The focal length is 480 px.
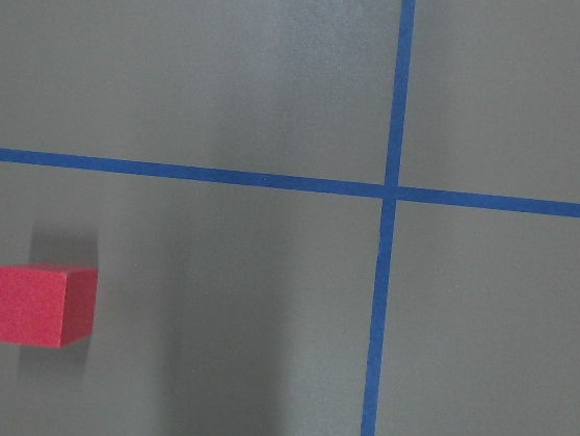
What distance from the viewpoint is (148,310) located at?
1.191ft

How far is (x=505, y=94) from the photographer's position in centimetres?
36.1

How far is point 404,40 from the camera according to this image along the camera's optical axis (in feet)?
1.195

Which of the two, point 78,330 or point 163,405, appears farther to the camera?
point 163,405

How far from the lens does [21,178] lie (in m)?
0.368

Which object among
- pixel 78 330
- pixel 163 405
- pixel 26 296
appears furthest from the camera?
pixel 163 405

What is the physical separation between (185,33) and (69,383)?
283 millimetres

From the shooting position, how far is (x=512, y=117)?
14.19 inches

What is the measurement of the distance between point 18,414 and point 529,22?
48.9cm

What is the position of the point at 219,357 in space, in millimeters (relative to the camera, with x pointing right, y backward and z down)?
(-53, -361, 104)

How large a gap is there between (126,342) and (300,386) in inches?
5.33

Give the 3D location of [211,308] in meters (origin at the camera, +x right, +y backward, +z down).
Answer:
(-0.059, -0.362, 0.068)

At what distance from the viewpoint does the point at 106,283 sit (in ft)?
1.196

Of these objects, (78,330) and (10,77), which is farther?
(10,77)

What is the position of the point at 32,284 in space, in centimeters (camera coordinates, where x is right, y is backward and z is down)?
(-17.1, -31.5, 4.4)

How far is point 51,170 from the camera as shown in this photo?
36.8 centimetres

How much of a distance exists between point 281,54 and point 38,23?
196 mm

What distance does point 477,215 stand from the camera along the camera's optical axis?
35.9 centimetres

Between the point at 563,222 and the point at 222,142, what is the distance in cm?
26.0

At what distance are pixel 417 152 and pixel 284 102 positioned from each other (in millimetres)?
107

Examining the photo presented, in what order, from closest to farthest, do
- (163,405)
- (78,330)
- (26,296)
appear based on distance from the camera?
(26,296), (78,330), (163,405)

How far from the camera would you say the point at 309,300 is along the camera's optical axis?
1.182ft

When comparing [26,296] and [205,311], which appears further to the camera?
[205,311]
